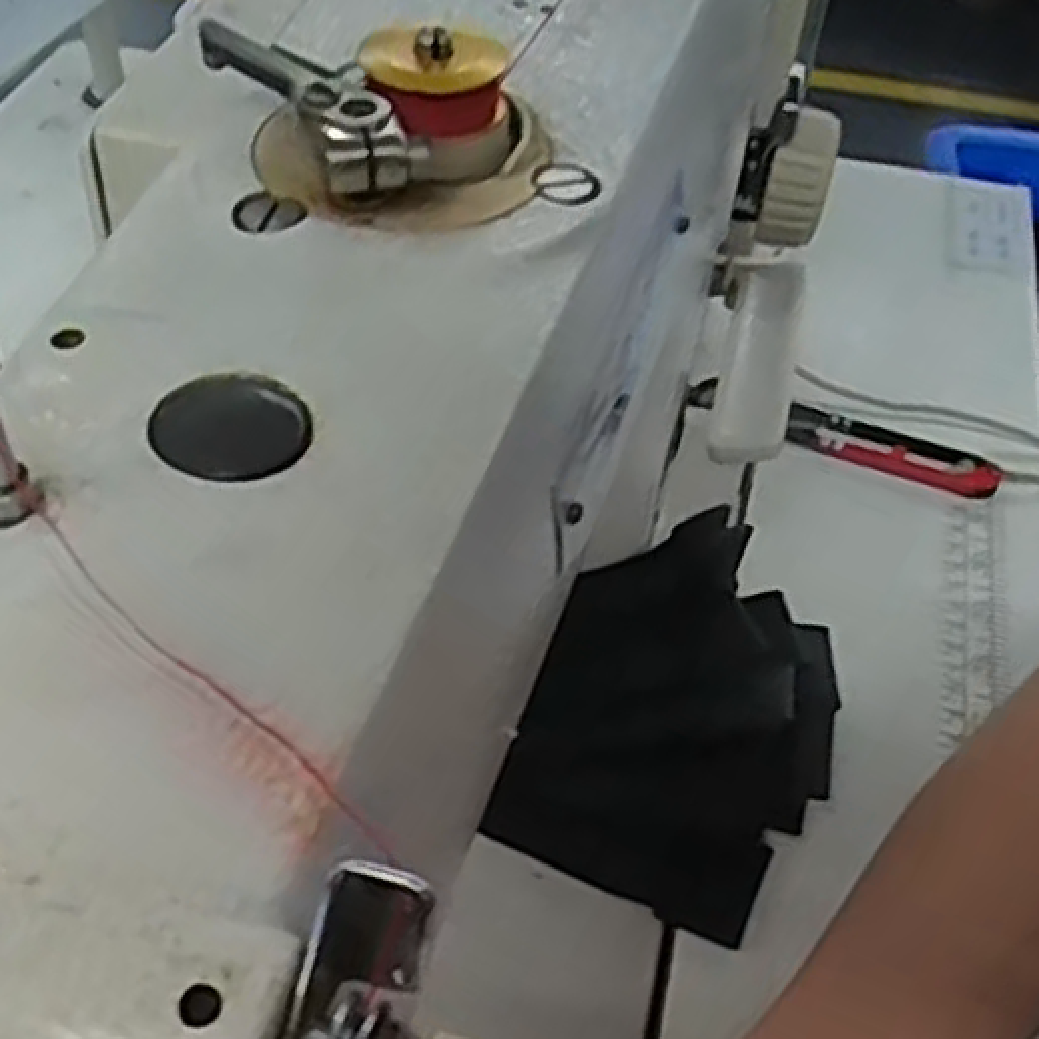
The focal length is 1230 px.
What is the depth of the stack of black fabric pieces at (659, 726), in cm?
38.6
